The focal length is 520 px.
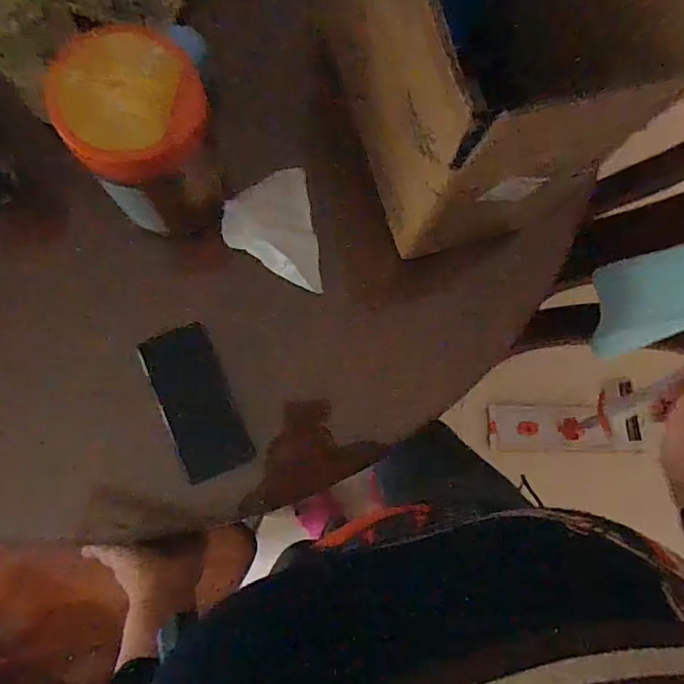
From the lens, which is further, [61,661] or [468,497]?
[61,661]

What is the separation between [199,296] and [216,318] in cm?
3.1

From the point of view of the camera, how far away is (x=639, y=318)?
65.3cm

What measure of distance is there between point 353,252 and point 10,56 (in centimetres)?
39.1

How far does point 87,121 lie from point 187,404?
299 mm

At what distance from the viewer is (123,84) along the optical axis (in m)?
0.458

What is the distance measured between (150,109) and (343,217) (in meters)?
0.242

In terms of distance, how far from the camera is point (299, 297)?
604 millimetres

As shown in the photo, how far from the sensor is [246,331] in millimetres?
601

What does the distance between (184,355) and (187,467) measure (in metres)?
0.126

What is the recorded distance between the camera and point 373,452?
62.1 cm

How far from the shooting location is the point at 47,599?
3.022 feet

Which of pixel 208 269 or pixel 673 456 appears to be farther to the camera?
pixel 208 269

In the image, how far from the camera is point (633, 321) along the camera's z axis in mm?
660

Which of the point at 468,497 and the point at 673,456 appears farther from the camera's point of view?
the point at 468,497

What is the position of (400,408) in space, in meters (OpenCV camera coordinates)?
(0.073, 0.083, 0.639)

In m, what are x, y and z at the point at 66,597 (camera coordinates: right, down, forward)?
(-0.513, 0.476, 0.961)

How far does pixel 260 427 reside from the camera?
0.598 m

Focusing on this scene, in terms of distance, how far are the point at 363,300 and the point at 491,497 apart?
0.401m

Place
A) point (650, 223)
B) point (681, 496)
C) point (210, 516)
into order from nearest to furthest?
point (681, 496)
point (210, 516)
point (650, 223)

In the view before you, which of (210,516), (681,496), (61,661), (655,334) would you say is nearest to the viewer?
(681,496)

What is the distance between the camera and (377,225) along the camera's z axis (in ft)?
2.053

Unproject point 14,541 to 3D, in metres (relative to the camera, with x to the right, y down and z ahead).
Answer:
(-0.547, 0.334, 0.862)
